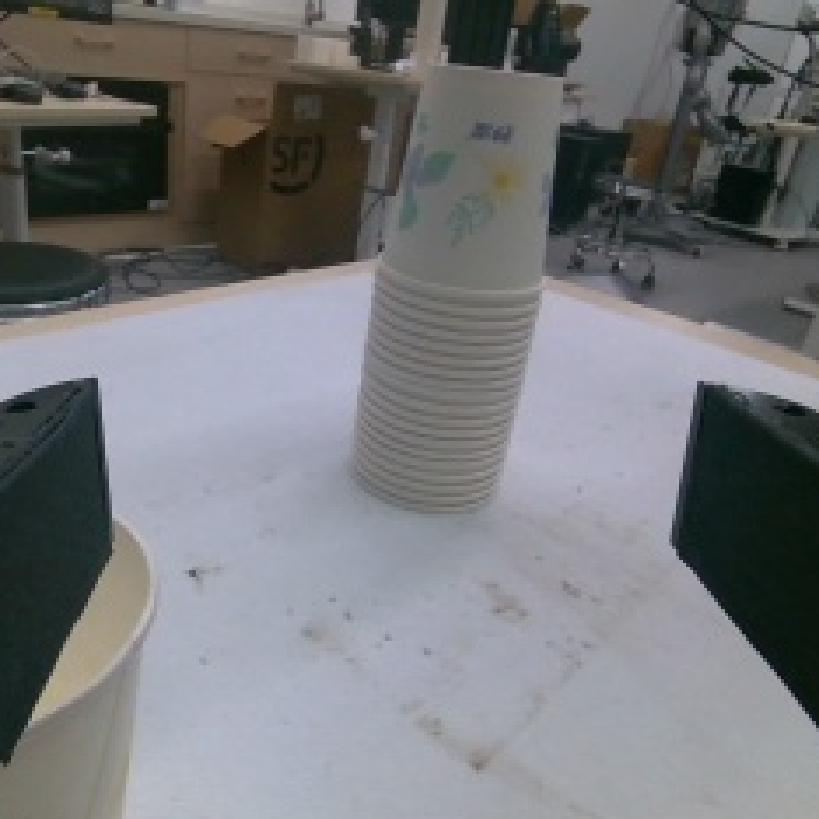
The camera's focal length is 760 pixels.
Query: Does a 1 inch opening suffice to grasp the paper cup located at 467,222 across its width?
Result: no
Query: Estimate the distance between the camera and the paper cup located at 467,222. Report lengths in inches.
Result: 11.2 inches
